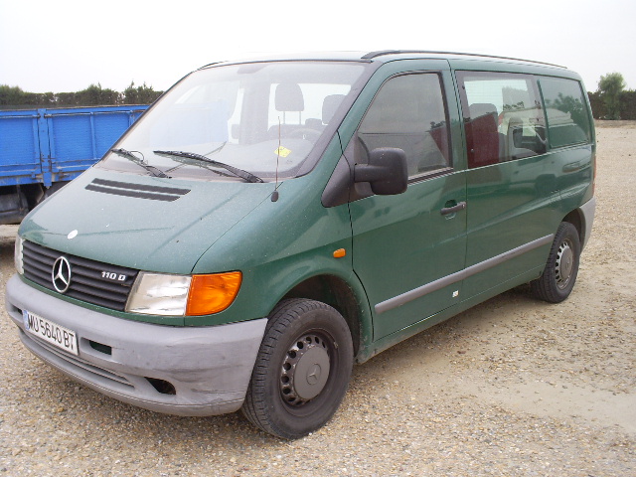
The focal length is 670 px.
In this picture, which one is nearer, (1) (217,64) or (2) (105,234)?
(2) (105,234)

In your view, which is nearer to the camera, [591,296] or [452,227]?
[452,227]

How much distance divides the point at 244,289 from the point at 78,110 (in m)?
6.29

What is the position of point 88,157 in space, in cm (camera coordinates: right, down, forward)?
(-288, -102, 841)

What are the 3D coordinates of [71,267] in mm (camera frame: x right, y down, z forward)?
(-1179, 140, 3197)

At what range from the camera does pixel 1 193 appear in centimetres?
771

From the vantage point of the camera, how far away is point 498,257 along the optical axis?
182 inches

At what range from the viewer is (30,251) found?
3516 millimetres

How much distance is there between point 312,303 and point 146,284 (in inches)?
32.4

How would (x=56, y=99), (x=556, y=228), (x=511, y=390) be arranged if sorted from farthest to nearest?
(x=56, y=99) > (x=556, y=228) > (x=511, y=390)

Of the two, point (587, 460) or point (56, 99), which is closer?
point (587, 460)

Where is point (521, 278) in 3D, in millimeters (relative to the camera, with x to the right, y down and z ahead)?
(1535, 304, 5059)

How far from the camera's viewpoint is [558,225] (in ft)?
17.8

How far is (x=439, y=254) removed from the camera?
4.04 metres

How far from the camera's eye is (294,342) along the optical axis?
10.6 ft

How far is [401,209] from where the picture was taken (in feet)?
12.1

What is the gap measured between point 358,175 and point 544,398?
5.83ft

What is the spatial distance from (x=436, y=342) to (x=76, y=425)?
2.51 meters

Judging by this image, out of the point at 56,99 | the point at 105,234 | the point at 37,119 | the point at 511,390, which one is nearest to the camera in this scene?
the point at 105,234

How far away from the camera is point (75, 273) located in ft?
10.4

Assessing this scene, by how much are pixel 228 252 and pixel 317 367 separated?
2.76ft

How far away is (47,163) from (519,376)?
609cm

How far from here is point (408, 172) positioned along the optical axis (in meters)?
3.79
